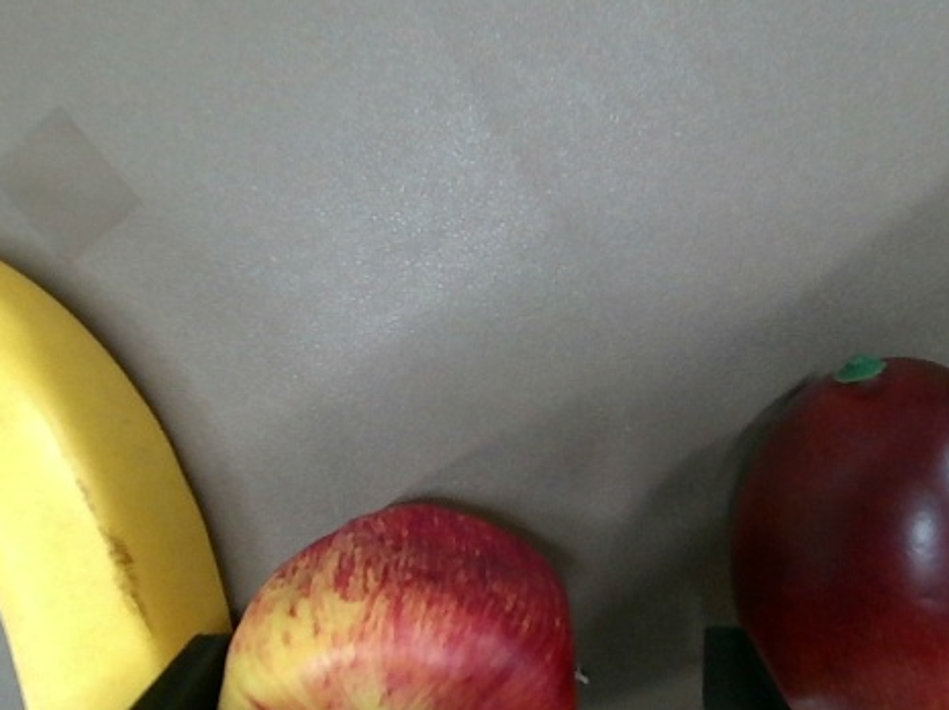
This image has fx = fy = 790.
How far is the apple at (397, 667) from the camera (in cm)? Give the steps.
True span ≈ 6.1 cm
Edges: (227, 667), (570, 667)
Apparent span = 570 − 227 = 343 px
Distance = focal length × true span ÷ apparent span = 790 × 6.1 ÷ 343 = 14.0 cm
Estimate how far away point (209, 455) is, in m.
0.186
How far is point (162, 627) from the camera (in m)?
0.157
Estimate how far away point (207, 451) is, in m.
0.186
